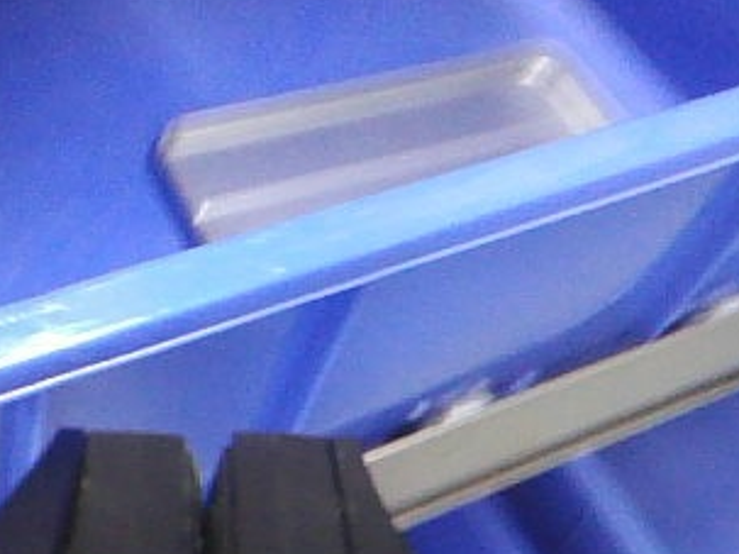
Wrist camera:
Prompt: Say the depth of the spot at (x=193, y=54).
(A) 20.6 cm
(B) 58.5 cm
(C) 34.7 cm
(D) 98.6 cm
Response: B

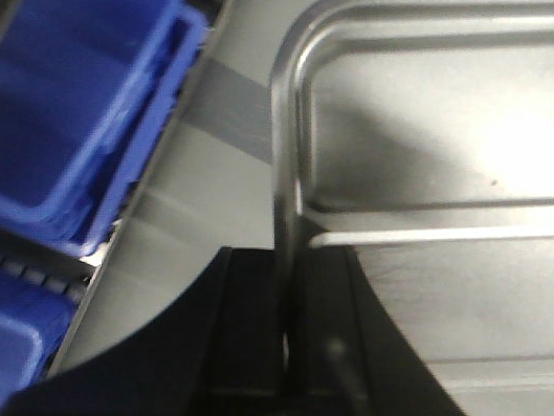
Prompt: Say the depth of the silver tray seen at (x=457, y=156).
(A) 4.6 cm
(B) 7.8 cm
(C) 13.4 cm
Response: C

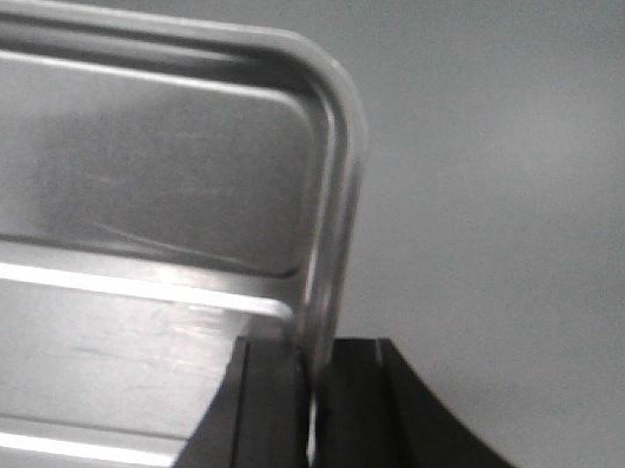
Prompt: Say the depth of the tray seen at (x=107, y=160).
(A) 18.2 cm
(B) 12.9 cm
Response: B

